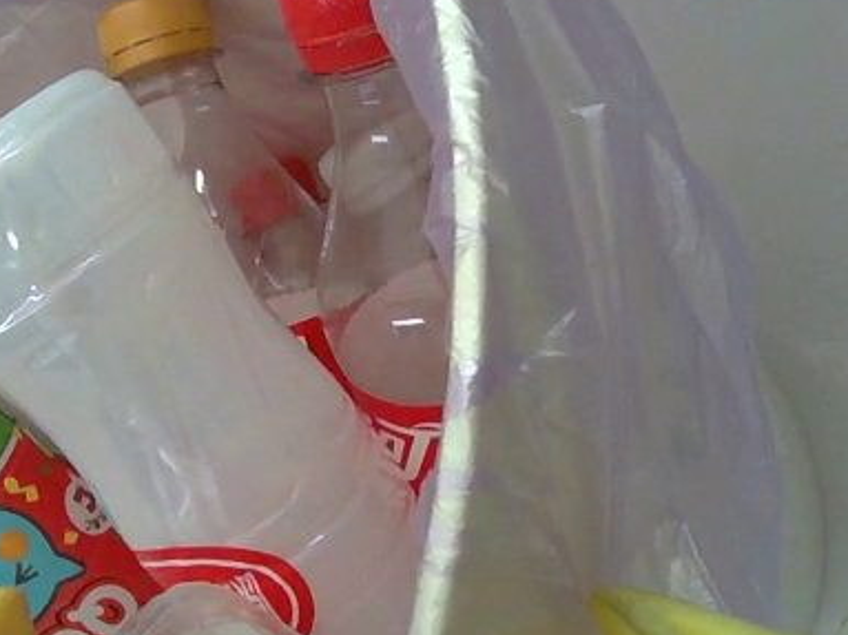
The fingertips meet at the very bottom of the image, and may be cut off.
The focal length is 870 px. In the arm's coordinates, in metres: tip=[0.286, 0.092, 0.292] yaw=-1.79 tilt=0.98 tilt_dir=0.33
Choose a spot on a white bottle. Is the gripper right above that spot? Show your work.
White bottle: pixel (60, 248)
Where the gripper would land: (790, 621)
Gap right in the picture ≈ -0.055 m
Gap up in the picture ≈ 0.059 m
Picture right, in the arm's axes = (cos(yaw), sin(yaw)) = (cos(-1.79), sin(-1.79)) = (-0.217, -0.976)
Picture up, in the arm's axes = (-sin(yaw), cos(yaw)) = (0.976, -0.217)
Move = gap right · picture right + gap up · picture up = -0.055 · (-0.217, -0.976) + 0.059 · (0.976, -0.217) = (0.070, 0.041) m
Target = tip + move = (0.286, 0.092) + (0.070, 0.041) = (0.356, 0.133) m
Length of the move = √(0.070² + 0.041²) = 0.081 m
Lined up (within 0.02 m)? 0.081 ≥ 0.02, so no
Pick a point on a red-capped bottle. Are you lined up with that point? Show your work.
Red-capped bottle: pixel (384, 297)
Where the gripper would land: (790, 621)
Gap right in the picture ≈ -0.030 m
Gap up in the picture ≈ 0.064 m
Picture right, in the arm's axes = (cos(yaw), sin(yaw)) = (cos(-1.79), sin(-1.79)) = (-0.217, -0.976)
Picture up, in the arm's axes = (-sin(yaw), cos(yaw)) = (0.976, -0.217)
Move = gap right · picture right + gap up · picture up = -0.030 · (-0.217, -0.976) + 0.064 · (0.976, -0.217) = (0.069, 0.015) m
Target = tip + move = (0.286, 0.092) + (0.069, 0.015) = (0.355, 0.107) m
Length of the move = √(0.069² + 0.015²) = 0.071 m
Lined up (within 0.02 m)? 0.071 ≥ 0.02, so no
